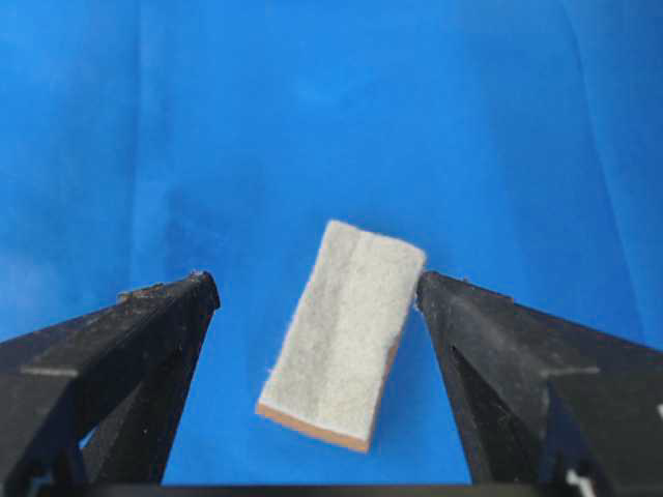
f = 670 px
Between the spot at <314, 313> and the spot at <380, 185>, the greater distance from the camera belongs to the spot at <380, 185>.
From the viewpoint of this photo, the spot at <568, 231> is 15in away.
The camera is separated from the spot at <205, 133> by 17in.
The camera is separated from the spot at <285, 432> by 14in.
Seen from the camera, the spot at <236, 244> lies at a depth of 15in.
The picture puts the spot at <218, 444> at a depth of 13in.
